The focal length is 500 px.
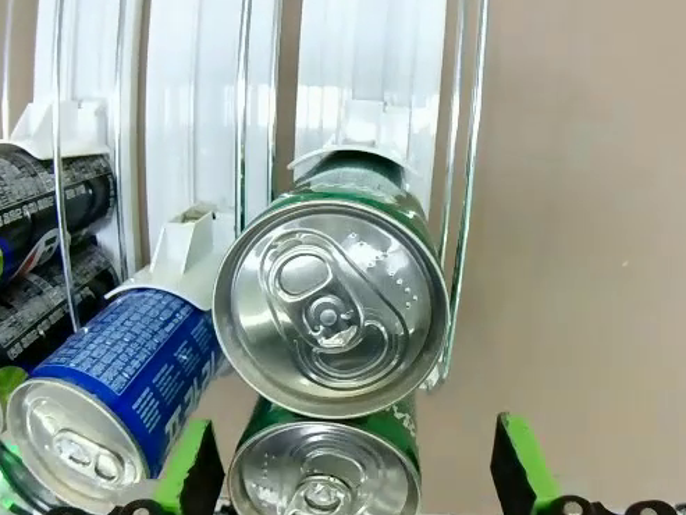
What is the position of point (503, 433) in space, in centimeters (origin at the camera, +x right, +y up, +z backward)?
(4.7, -5.2, -13.8)

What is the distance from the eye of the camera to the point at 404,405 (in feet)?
0.453

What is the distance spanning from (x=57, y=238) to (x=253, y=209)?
0.093m

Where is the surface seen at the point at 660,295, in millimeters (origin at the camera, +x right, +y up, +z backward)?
(176, -21, -243)

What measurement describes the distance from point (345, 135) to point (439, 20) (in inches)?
2.68

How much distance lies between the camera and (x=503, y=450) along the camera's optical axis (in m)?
0.136

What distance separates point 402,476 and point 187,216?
159mm

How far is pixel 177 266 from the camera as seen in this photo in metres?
0.204

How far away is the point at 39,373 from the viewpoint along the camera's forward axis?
126 mm

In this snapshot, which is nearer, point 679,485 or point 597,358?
point 597,358

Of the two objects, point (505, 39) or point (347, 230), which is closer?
point (347, 230)

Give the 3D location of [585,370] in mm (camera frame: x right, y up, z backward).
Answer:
(137, -64, -261)

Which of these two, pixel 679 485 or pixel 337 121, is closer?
pixel 337 121

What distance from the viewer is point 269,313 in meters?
0.106

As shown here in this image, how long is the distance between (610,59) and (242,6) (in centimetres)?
17.7

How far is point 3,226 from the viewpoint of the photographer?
15.3cm

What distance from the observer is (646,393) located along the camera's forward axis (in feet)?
0.861

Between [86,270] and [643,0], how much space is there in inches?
12.16

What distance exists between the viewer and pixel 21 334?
6.71 inches

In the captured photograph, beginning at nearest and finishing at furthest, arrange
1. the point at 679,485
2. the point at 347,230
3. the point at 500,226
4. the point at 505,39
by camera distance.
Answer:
the point at 347,230 < the point at 505,39 < the point at 500,226 < the point at 679,485

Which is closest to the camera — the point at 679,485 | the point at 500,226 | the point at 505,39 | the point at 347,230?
the point at 347,230

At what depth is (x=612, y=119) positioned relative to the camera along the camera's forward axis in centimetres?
21.9
